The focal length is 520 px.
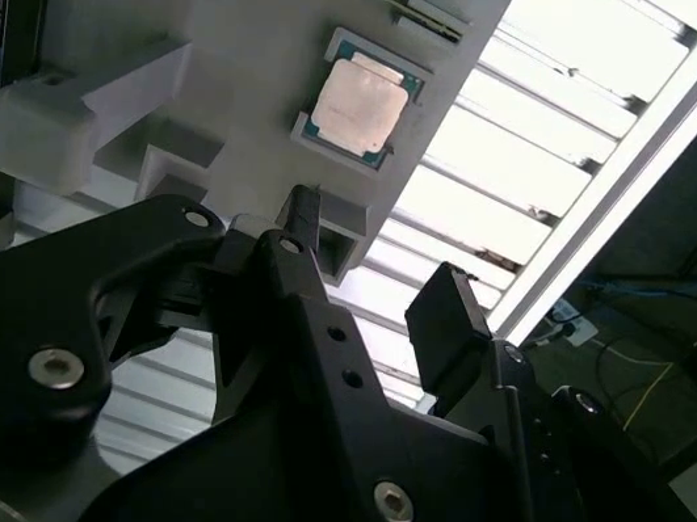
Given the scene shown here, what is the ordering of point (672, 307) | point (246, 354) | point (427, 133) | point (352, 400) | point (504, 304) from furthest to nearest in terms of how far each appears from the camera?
point (672, 307), point (504, 304), point (427, 133), point (246, 354), point (352, 400)

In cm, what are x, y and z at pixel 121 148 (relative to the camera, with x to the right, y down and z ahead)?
(-13.5, -6.7, 30.8)

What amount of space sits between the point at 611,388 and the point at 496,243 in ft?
4.502

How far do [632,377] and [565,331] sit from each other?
0.307 meters

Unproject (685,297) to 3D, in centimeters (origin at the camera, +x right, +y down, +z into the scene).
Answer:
(83.8, 9.0, 129.1)

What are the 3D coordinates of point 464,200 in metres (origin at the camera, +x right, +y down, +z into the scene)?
(0.072, -0.038, 0.327)

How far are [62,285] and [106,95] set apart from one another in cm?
14.6

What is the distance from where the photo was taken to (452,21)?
25.5cm

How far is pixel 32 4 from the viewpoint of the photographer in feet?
0.860

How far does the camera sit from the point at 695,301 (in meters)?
1.296

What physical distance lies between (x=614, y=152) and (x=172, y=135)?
0.845ft

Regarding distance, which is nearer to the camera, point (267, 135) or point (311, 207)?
point (311, 207)

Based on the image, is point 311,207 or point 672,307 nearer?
point 311,207

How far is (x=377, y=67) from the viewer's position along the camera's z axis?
0.270 m

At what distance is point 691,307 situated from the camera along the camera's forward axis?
1.308 meters

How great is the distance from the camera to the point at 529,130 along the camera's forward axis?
0.305 m

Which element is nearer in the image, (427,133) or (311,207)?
(311,207)

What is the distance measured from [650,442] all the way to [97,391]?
190.0cm

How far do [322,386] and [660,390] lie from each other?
170.6 cm

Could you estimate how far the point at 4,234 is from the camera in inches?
12.52

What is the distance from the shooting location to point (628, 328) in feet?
4.420

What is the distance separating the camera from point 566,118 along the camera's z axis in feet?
0.988

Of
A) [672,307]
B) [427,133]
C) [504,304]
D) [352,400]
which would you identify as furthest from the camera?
[672,307]
